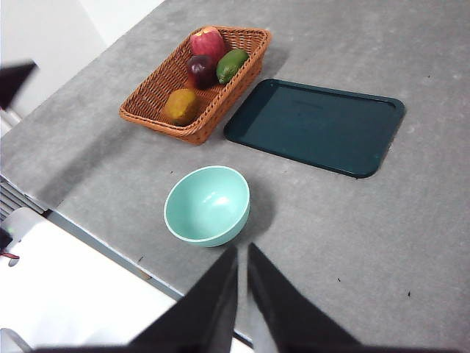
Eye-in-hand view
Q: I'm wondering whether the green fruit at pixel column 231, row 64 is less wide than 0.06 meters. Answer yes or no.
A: yes
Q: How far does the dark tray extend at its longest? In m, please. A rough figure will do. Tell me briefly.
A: 0.27 meters or so.
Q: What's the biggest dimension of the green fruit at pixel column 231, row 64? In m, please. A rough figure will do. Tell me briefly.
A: 0.07 meters end to end.
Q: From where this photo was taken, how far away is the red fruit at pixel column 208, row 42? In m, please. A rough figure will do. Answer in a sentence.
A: It's 0.66 meters away.
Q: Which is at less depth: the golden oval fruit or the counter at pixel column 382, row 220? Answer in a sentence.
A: It's the counter.
